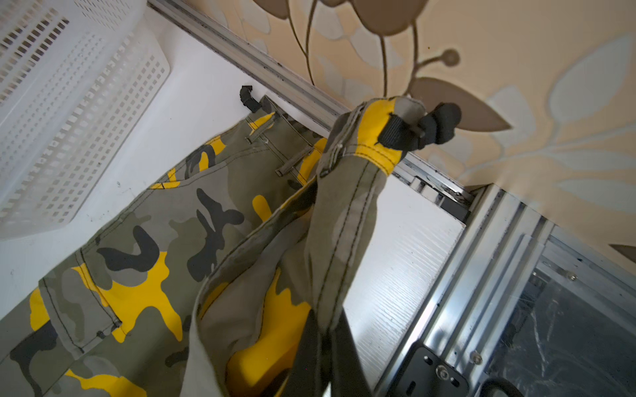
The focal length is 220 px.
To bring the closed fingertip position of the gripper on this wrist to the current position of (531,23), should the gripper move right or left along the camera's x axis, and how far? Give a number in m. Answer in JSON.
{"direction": "right", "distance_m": 0.143}

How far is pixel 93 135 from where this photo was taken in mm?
282

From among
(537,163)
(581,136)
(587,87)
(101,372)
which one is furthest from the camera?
(101,372)

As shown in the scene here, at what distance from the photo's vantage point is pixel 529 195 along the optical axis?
0.923ft

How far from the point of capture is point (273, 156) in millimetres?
322

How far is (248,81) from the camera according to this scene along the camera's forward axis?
349 millimetres

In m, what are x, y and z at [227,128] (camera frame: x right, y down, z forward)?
(-0.146, -0.092, 0.336)

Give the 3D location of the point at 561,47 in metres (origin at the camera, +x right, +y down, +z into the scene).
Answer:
(0.163, -0.094, 0.153)

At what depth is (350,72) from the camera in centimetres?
31.6

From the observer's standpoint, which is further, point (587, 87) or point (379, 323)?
point (379, 323)

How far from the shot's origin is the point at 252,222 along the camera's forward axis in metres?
0.30

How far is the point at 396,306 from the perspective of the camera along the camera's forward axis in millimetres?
282

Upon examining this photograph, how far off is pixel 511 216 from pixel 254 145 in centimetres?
36.6

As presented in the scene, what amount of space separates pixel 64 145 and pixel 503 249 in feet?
1.79

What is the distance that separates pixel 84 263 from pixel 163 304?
127 millimetres

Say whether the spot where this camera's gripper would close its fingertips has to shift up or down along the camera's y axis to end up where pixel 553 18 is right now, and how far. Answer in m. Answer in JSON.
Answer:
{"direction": "up", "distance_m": 0.157}

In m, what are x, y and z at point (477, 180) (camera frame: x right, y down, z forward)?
(0.223, -0.017, 0.324)

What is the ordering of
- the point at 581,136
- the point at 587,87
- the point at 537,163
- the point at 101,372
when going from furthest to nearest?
the point at 101,372, the point at 537,163, the point at 581,136, the point at 587,87

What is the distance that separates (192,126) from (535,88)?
0.41 m

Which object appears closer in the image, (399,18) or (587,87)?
(587,87)

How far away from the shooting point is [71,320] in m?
0.28

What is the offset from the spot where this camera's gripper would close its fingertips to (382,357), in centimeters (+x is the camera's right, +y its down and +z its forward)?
(7.3, 13.8, 17.8)

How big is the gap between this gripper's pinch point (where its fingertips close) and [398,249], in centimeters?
22.4

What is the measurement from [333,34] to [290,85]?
0.14m

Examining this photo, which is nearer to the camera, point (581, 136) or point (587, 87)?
point (587, 87)

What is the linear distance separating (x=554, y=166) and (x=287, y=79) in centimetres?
38.2

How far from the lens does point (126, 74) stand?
0.926ft
